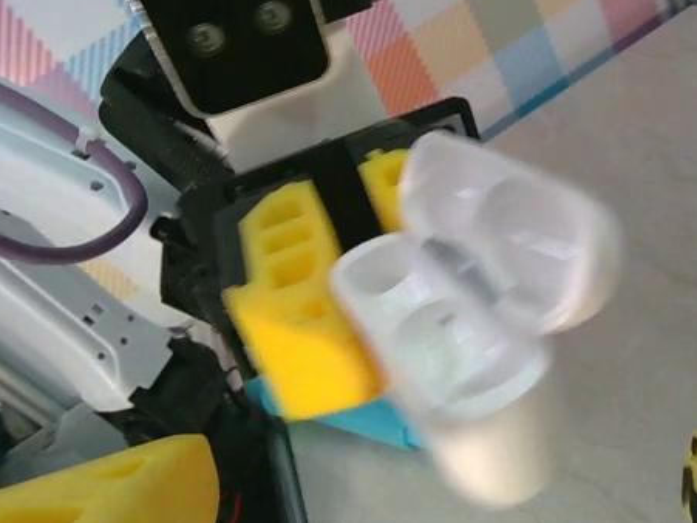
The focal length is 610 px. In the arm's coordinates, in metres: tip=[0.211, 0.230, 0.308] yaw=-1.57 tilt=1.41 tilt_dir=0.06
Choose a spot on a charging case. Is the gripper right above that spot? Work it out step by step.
Charging case: at (501, 259)
Going straight down, the gripper lands at: (447, 466)
Gap right in the picture ≈ 0.017 m
Gap up in the picture ≈ 0.024 m
Picture right, in the arm's axes = (cos(yaw), sin(yaw)) = (cos(-1.57), sin(-1.57)) = (0.001, -1.000)
Picture up, in the arm's axes = (-sin(yaw), cos(yaw)) = (1.000, 0.001)
Move = gap right * picture right + gap up * picture up = 0.017 * (0.001, -1.000) + 0.024 * (1.000, 0.001) = (0.024, -0.017) m
New position = tip + move = (0.211, 0.230) + (0.024, -0.017) = (0.235, 0.213) m
Length of the move = sqrt(0.024^2 + (-0.017)^2) = 0.029 m
Lined up (within 0.02 m)? 0.029 >= 0.02, so no
